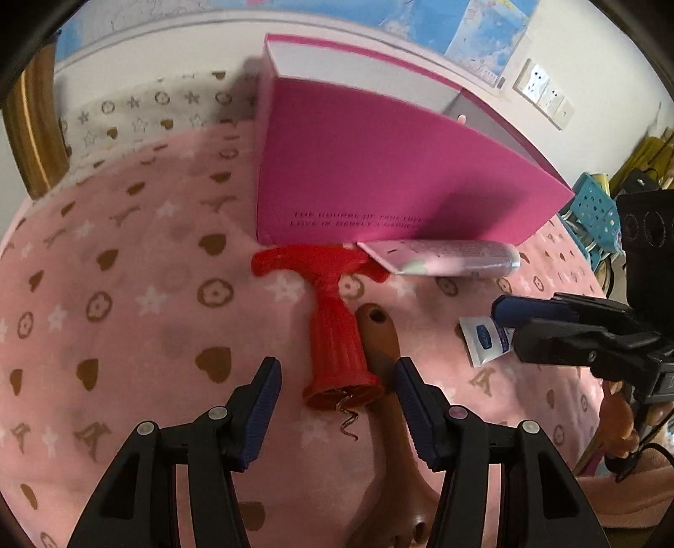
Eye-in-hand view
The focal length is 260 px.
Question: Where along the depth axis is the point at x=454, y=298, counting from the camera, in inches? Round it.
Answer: 7in

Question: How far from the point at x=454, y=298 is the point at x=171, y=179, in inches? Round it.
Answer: 10in

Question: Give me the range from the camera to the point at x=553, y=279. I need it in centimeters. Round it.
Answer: 25cm

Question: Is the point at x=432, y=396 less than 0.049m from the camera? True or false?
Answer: false

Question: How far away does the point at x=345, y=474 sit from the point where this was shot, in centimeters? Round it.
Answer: 10cm

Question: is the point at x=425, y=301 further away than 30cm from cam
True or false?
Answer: false

